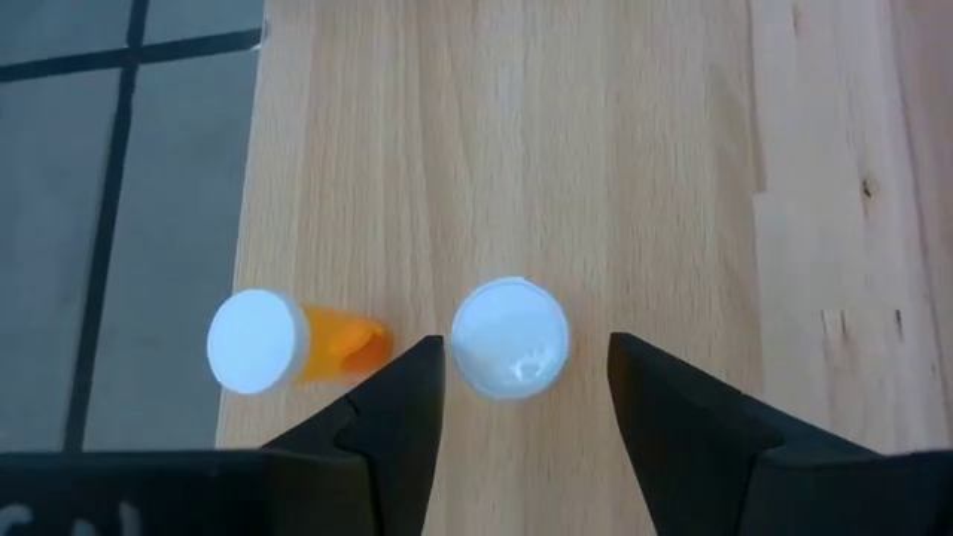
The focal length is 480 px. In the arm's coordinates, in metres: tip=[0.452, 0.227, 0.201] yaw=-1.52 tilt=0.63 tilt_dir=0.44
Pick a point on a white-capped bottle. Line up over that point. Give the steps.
White-capped bottle: pixel (510, 341)
Going straight down, the gripper lands at: (526, 356)
Error right in the picture: about -0.002 m
Error up in the picture: about 0.003 m
Picture right, in the arm's axes = (cos(yaw), sin(yaw)) = (cos(-1.52), sin(-1.52)) = (0.051, -0.999)
Picture up, in the arm's axes = (-sin(yaw), cos(yaw)) = (0.999, 0.051)
Move = error right * picture right + error up * picture up = -0.002 * (0.051, -0.999) + 0.003 * (0.999, 0.051) = (0.003, 0.002) m
Target = tip + move = (0.452, 0.227) + (0.003, 0.002) = (0.455, 0.229) m
Length of the move = sqrt(0.003^2 + 0.002^2) = 0.004 m
Lined up to begin with (within 0.02 m)? 0.004 < 0.02, so yes
